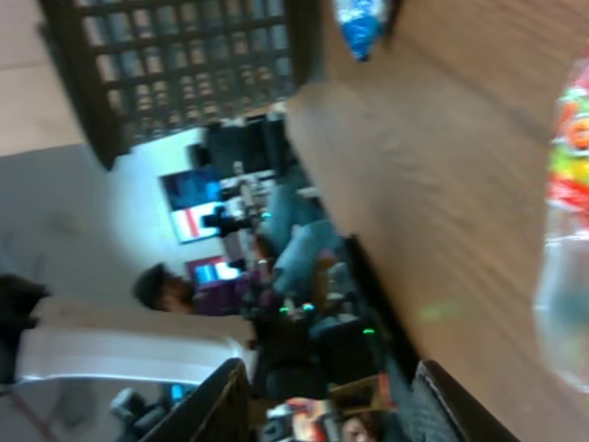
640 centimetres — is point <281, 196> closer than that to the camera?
Yes
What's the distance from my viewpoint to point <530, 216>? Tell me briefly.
Point <530, 216> sits 23.1 centimetres from the camera.
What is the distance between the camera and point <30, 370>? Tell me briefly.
The camera is separated from point <30, 370> by 39.1 centimetres.
